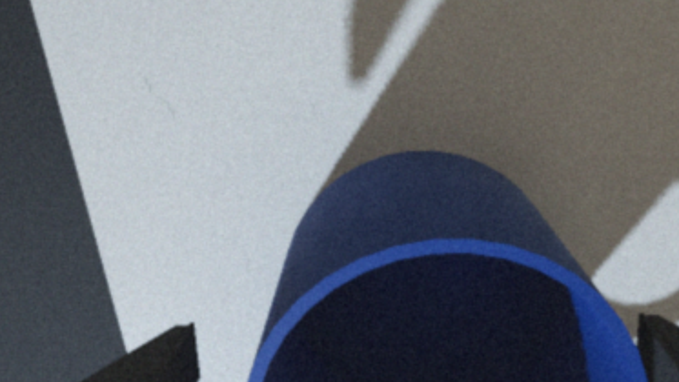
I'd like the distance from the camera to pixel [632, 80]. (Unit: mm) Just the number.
218
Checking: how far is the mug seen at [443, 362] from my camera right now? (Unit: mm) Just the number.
241
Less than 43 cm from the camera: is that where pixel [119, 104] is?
yes
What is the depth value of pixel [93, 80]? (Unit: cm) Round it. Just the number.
23
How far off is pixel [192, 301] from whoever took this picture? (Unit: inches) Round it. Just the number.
10
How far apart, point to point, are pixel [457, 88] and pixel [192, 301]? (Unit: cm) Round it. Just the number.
11
